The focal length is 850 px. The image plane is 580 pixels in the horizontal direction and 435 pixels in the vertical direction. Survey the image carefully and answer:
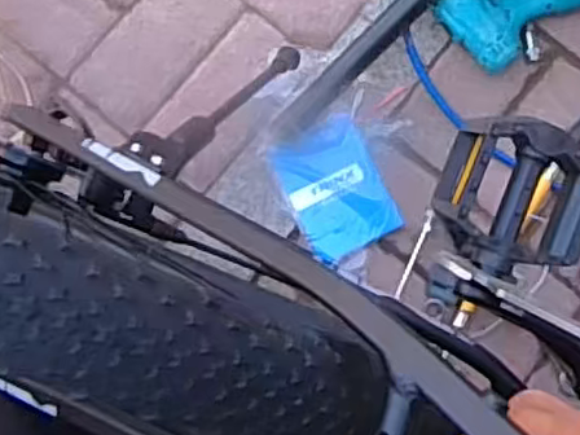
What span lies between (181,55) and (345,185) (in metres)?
0.235

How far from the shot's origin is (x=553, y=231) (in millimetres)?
530

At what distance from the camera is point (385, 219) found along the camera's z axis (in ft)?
3.071

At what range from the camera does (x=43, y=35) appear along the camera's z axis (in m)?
0.954

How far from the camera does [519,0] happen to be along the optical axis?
0.906 metres

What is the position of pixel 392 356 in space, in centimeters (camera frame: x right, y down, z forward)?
(3.9, 5.3, 32.5)

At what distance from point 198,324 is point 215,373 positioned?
0.75 inches

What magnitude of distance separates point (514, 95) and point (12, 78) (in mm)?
559

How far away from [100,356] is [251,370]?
58 millimetres

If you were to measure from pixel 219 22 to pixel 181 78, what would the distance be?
0.076 meters

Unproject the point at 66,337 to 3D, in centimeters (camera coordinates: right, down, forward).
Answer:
(-7.3, 3.9, 28.9)

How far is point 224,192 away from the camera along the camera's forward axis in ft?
3.109

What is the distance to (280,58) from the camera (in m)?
0.883

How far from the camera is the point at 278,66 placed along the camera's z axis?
2.880ft

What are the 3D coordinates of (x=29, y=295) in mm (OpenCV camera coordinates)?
(-84, 25, 284)

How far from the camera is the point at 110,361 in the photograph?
294mm

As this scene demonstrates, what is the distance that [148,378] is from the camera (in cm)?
30.1
